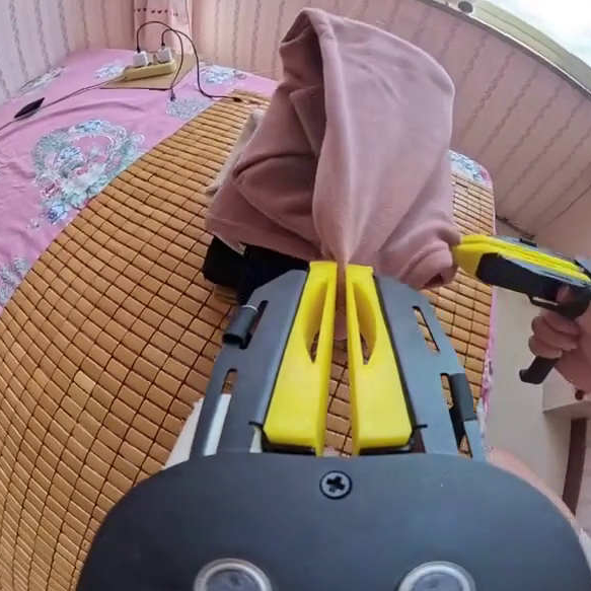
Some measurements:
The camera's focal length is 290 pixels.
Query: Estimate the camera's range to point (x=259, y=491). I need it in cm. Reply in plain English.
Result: Its depth is about 5.1cm.
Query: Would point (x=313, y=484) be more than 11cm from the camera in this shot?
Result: No
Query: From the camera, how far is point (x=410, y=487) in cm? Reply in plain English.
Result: 4.8cm.
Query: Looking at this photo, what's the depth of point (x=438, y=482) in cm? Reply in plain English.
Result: Approximately 4.7cm.
